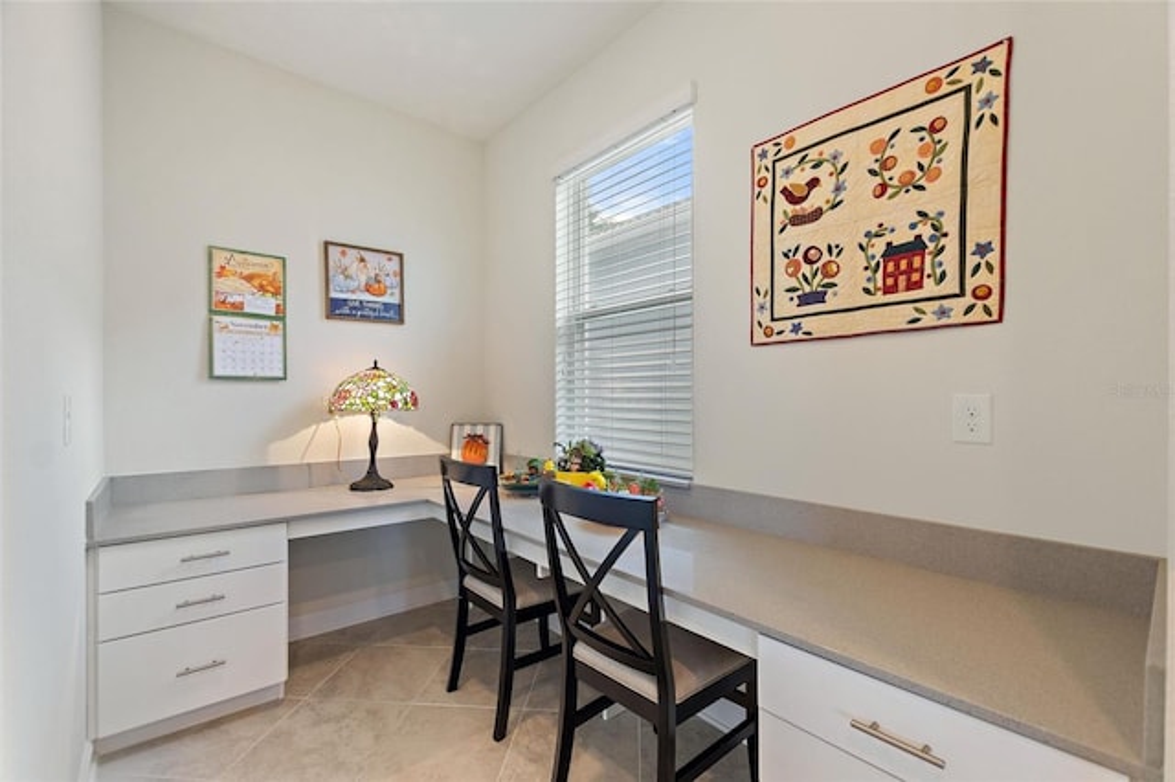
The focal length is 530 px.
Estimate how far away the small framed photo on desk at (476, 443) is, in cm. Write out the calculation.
Edges: (449, 446), (503, 446)
Physical size ≈ 30.9 cm
Size in the image = 503 - 449 = 54 px
Distance = focal length × physical size / size in the image = 530 × 30.9 / 54 = 303.3 cm
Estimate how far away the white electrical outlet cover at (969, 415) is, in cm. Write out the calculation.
Edges: (971, 393), (971, 444)
Physical size ≈ 12.8 cm
Size in the image = 444 - 393 = 51 px
Distance = focal length × physical size / size in the image = 530 × 12.8 / 51 = 133.0 cm
